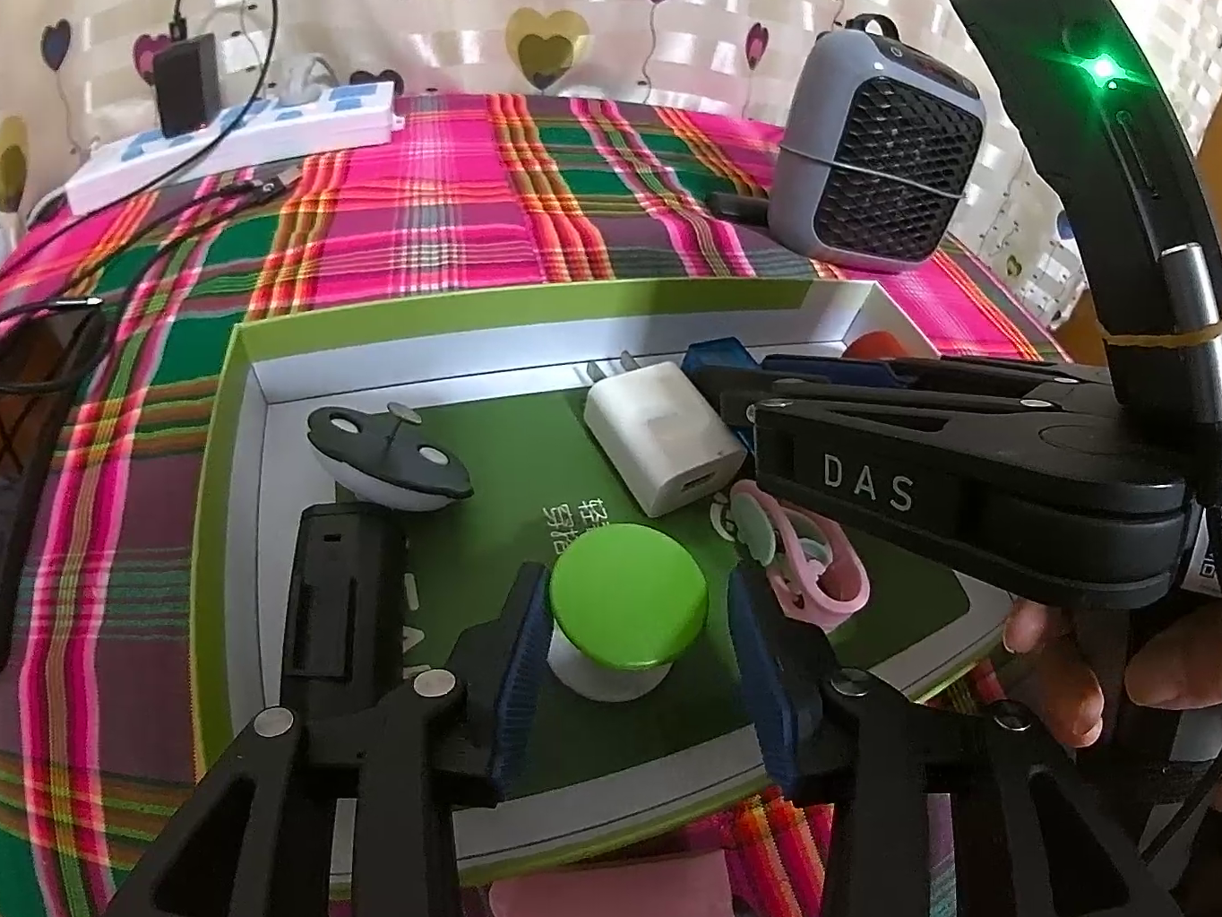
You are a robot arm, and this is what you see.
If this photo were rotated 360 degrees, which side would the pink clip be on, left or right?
right

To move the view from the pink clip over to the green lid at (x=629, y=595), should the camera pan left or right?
left

